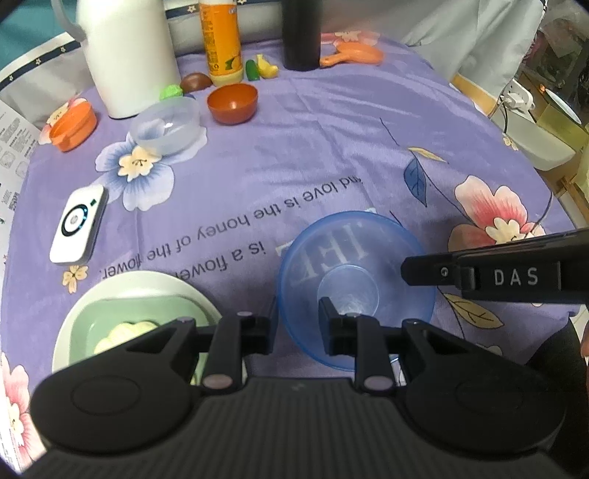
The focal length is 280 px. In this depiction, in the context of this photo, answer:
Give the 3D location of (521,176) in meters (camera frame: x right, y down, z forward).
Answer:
(0.335, -0.088, 0.297)

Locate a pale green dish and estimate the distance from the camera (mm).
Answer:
(110, 320), 185 mm

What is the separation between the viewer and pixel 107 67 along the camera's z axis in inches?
10.54

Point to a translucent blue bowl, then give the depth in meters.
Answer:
(355,283), 0.174 meters

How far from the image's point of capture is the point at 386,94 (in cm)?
36.8

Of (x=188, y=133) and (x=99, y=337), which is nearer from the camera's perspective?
(x=99, y=337)

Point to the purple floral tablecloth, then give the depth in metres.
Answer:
(313,147), 0.301 metres

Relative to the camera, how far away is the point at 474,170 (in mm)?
288

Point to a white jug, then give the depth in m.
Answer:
(129, 55), 0.270 m

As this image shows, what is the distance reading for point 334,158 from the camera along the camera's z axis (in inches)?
11.48

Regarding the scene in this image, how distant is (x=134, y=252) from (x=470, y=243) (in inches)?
13.14

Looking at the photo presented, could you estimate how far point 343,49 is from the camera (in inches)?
16.88

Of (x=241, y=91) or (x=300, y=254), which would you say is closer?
(x=300, y=254)

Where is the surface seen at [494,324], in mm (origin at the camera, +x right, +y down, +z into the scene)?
(181, 80, 191)

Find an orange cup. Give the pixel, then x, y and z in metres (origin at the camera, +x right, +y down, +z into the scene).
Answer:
[74, 127], at (-0.348, -0.169, 0.295)

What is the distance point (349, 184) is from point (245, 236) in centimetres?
11.7

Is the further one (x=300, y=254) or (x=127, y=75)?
(x=127, y=75)

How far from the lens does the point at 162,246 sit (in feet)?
0.770

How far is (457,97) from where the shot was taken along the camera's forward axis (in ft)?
1.263

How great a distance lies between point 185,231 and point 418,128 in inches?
12.50

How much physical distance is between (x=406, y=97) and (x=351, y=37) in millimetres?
232

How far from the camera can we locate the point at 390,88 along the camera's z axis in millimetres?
377

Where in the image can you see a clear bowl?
(168, 125)
